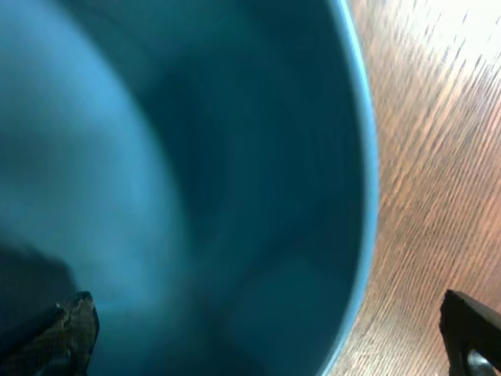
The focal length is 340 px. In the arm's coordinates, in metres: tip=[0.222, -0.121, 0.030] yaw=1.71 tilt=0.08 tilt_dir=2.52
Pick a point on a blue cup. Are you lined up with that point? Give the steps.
Blue cup: at (165, 157)
Where the gripper would land: (255, 238)
Offset right in the picture ≈ -0.030 m
Offset up in the picture ≈ 0.035 m
Picture right, in the arm's axes = (cos(yaw), sin(yaw)) = (cos(1.71), sin(1.71)) = (-0.139, 0.990)
Picture up, in the arm's axes = (-sin(yaw), cos(yaw)) = (-0.990, -0.139)
Move = offset right * picture right + offset up * picture up = -0.030 * (-0.139, 0.990) + 0.035 * (-0.990, -0.139) = (-0.030, -0.035) m
New position = tip + move = (0.222, -0.121) + (-0.030, -0.035) = (0.192, -0.156) m
Length of the move = sqrt((-0.030)^2 + (-0.035)^2) = 0.046 m
Lined up (within 0.02 m)? 0.046 >= 0.02, so no
